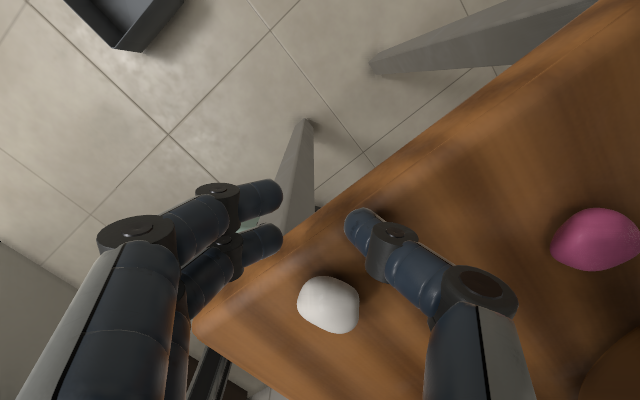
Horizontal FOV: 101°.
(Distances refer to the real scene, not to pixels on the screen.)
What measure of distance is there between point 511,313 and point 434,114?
0.995 m

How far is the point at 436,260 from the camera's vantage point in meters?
0.090

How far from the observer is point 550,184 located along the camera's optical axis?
0.432 feet

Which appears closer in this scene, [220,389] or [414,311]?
[414,311]

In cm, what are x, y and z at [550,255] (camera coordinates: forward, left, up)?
(15.0, -13.1, -3.1)

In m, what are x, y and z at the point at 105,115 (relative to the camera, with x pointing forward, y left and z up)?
(0.913, 0.740, 0.292)

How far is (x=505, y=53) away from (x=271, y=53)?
741mm

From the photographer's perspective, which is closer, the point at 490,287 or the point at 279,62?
the point at 490,287

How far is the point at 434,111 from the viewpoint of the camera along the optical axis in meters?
0.935

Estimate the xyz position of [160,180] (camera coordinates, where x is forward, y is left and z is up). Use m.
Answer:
(1.015, 0.612, 0.075)

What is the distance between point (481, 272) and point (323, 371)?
0.492 feet

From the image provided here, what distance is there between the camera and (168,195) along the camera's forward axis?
3.416 feet

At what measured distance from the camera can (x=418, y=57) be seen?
18.83 inches

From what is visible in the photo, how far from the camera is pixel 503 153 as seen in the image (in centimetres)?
12.4

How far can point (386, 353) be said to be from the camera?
18.1cm

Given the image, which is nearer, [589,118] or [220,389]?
[589,118]

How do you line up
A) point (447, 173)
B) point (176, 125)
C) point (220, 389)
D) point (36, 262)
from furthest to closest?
1. point (36, 262)
2. point (176, 125)
3. point (220, 389)
4. point (447, 173)

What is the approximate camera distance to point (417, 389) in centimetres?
19.9

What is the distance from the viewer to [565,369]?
19.3 centimetres

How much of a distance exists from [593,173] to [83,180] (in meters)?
1.358

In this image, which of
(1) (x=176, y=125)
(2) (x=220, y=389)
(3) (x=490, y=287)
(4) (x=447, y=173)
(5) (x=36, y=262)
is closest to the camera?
(3) (x=490, y=287)

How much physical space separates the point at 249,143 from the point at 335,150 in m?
0.316

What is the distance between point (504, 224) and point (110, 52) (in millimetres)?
1136
